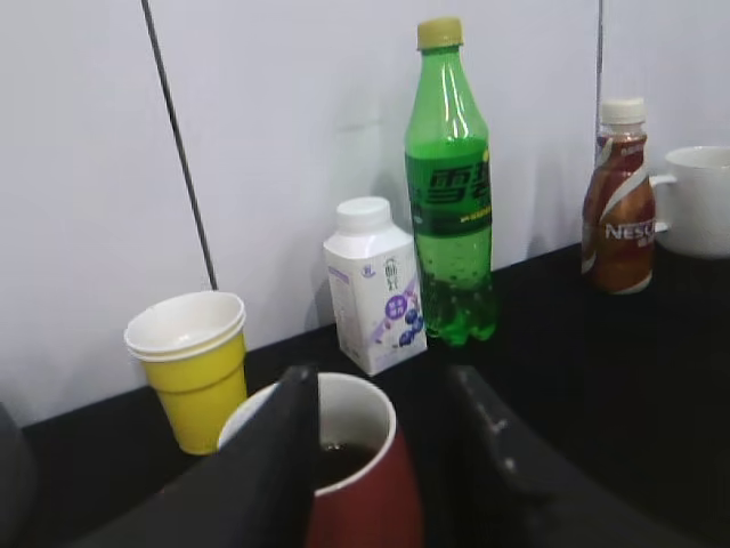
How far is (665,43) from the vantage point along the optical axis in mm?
571

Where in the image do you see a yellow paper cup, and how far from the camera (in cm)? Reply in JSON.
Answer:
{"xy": [192, 368], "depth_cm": 32.2}

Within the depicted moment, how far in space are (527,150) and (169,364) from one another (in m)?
0.373

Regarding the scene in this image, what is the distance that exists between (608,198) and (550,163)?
0.101m

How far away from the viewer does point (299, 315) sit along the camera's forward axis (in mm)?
463

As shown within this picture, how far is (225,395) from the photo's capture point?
0.339 metres

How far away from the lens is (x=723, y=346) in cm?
38.5

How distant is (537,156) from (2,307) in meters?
0.454

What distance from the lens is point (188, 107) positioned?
0.385 m

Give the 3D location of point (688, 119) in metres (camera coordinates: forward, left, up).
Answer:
(0.618, -0.352, 0.148)

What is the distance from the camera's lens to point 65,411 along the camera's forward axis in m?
0.404

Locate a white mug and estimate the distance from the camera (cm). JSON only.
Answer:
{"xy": [698, 200], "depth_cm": 51.1}

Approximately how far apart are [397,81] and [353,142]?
60 millimetres

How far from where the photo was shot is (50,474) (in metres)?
0.345

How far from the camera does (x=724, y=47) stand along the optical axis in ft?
2.010

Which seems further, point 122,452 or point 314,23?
point 314,23

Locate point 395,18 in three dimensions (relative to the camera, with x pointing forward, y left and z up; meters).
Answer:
(0.435, -0.023, 0.182)

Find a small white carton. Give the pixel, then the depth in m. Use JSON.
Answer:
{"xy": [376, 287], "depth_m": 0.390}

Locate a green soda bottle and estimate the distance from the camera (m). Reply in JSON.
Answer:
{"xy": [451, 194], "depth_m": 0.385}

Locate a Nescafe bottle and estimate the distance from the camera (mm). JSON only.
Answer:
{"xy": [616, 200], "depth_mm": 452}

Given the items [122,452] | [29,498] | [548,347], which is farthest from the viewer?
[548,347]

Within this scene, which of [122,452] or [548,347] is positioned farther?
[548,347]
